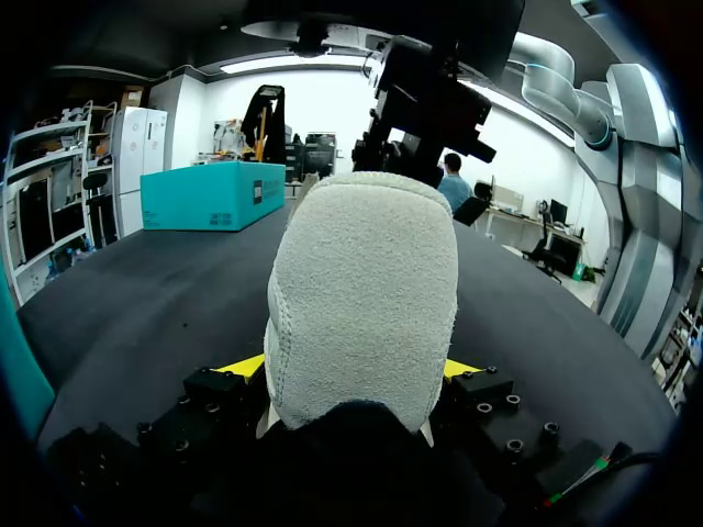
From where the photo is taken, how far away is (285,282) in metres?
0.06

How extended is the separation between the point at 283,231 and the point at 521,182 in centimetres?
408.8

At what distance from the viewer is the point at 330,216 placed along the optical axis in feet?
0.21

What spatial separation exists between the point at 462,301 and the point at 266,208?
51.0cm

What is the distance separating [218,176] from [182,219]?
13.2 cm

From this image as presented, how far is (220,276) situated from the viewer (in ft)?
0.81

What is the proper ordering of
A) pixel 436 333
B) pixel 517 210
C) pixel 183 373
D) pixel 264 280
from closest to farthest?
pixel 436 333 → pixel 183 373 → pixel 264 280 → pixel 517 210

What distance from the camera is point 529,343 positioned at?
0.17 m

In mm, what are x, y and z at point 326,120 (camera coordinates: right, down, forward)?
(-307, -2017, 2666)

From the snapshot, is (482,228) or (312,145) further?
(482,228)

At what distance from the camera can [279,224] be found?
49.9 cm

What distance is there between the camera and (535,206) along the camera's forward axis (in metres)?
3.02

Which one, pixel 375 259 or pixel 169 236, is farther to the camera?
pixel 169 236

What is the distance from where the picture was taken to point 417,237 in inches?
2.43

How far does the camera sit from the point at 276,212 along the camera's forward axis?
0.62 m

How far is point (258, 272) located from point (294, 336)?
0.23 meters

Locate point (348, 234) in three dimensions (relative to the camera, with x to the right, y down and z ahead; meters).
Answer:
(0.000, -0.009, 0.061)

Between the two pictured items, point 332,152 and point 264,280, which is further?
point 332,152

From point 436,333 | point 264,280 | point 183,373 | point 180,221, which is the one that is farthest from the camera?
point 180,221

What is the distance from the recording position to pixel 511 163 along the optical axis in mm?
2779

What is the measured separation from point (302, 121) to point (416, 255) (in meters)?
3.35

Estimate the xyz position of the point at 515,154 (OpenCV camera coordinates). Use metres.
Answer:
(2.700, -1.873, 2.710)

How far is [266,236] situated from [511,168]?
156.88 inches
